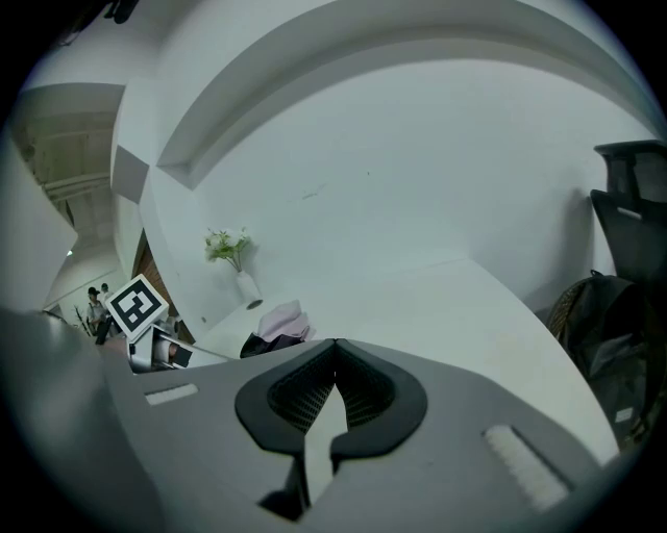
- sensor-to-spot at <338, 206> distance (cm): 41.2
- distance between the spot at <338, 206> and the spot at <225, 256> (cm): 39.4
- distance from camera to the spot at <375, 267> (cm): 44.0
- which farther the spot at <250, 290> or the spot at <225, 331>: spot at <250, 290>
